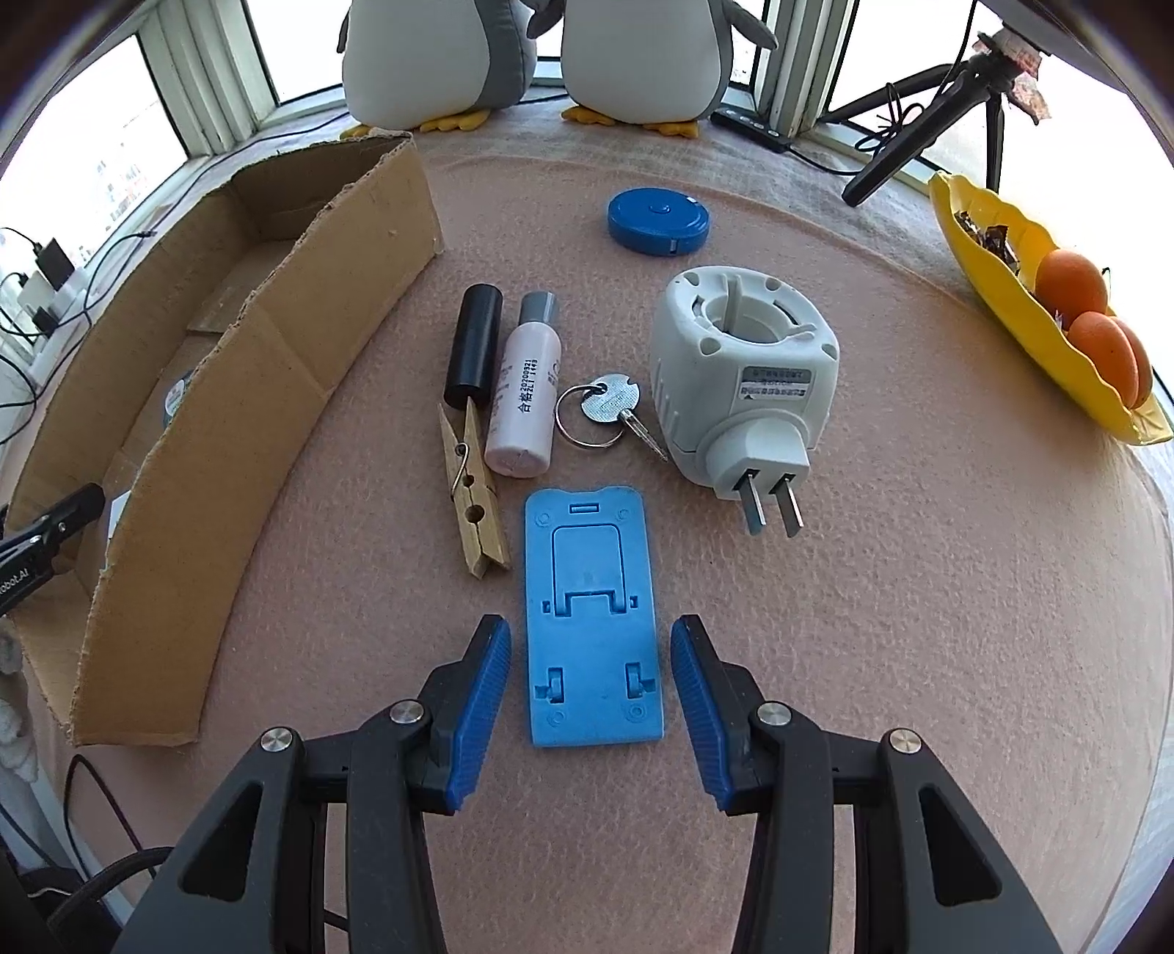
the small white bottle at pixel (519,439)_width: 0.019m.
more distant of the blue round tape measure at pixel (646,220) / the black tube at pixel (475,343): The blue round tape measure.
range the wooden clothespin at pixel (470,488) to the blue round tape measure at pixel (646,220): 0.148m.
the small white bottle at pixel (519,439) camera range: 0.129m.
the small white bottle at pixel (519,439) / the black tube at pixel (475,343) distance: 0.047m.
farther from lens, the wooden clothespin at pixel (470,488) or the white plug adapter at pixel (743,369): The wooden clothespin.
